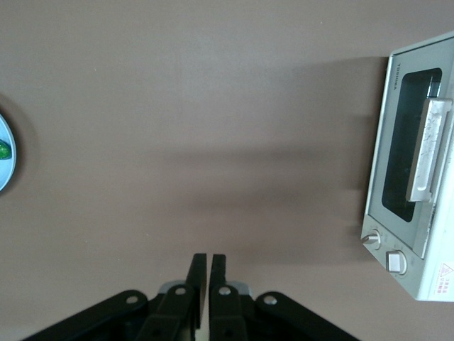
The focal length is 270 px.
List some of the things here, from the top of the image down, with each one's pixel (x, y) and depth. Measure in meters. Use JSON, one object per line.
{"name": "green object", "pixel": [5, 148], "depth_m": 0.518}
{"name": "light blue plate", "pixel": [7, 166], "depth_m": 0.536}
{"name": "white toaster oven", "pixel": [408, 226], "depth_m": 0.412}

